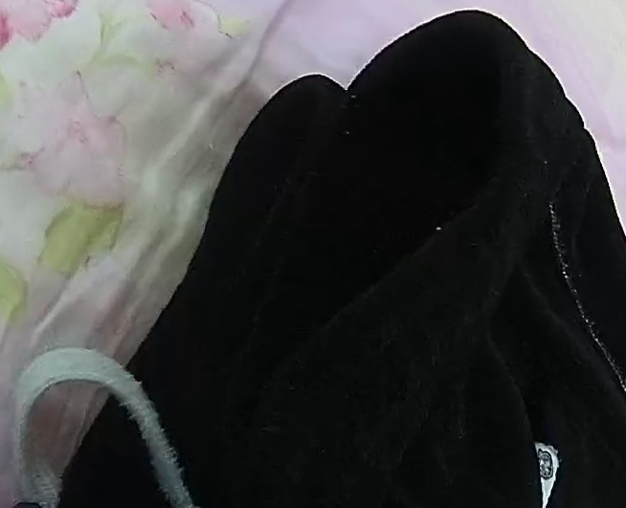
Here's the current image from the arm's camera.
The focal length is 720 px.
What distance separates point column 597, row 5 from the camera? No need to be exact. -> 44 centimeters.
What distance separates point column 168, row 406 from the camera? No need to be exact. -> 14 centimeters.
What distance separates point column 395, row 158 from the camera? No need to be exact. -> 18 centimeters.
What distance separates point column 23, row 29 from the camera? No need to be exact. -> 15 centimeters.
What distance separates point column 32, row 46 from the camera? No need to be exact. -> 15 centimeters.
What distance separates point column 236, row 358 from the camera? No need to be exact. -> 15 centimeters.
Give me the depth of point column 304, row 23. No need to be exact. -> 23 centimeters.
